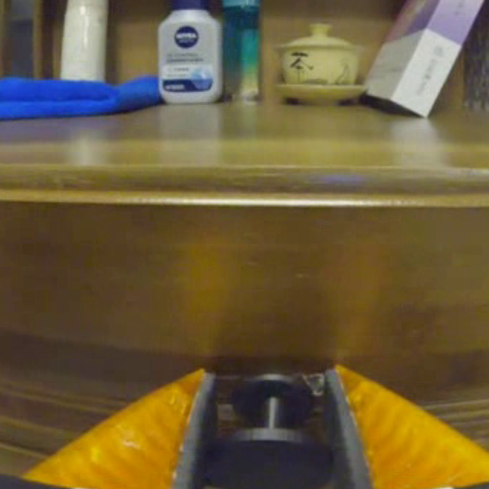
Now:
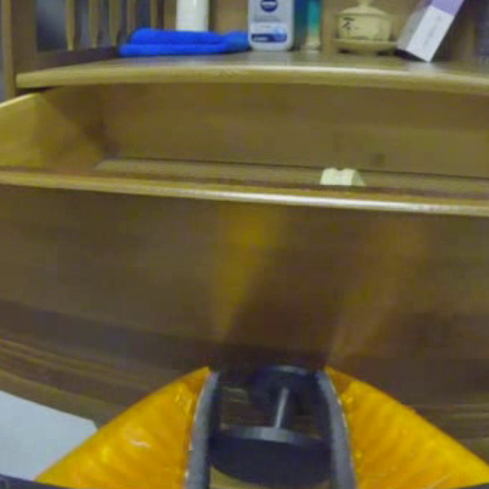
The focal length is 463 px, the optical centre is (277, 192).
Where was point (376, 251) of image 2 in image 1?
moved
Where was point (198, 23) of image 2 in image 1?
[90, 67]
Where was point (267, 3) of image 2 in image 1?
[184, 36]
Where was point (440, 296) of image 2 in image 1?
moved
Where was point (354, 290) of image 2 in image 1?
moved
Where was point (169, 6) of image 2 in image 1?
[56, 43]
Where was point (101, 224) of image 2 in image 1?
moved
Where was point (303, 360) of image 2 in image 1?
moved
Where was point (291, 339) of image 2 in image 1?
moved
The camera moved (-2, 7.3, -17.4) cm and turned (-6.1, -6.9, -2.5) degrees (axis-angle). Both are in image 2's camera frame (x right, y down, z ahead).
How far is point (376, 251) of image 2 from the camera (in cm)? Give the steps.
Match in image 1: it moved, so can't triangulate
Depth ≈ 12.3 cm
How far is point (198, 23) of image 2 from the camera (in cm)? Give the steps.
Match in image 1: (90, 67)
Lens distortion: too large to triangulate
Depth ≈ 59.6 cm
